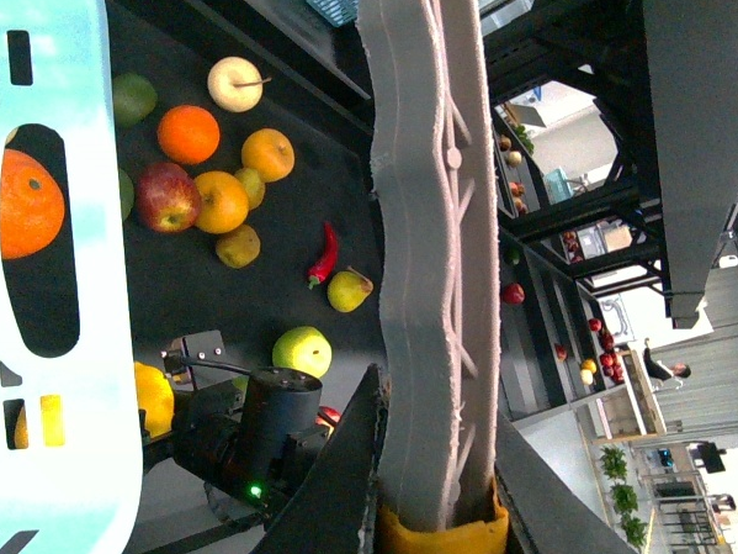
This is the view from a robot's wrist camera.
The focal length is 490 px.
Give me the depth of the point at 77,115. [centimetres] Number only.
21.7
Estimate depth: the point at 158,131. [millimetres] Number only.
634
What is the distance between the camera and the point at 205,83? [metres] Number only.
0.749
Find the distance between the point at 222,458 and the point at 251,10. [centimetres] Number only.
73.6
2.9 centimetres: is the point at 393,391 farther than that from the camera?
Yes.
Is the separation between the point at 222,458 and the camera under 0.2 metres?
No.
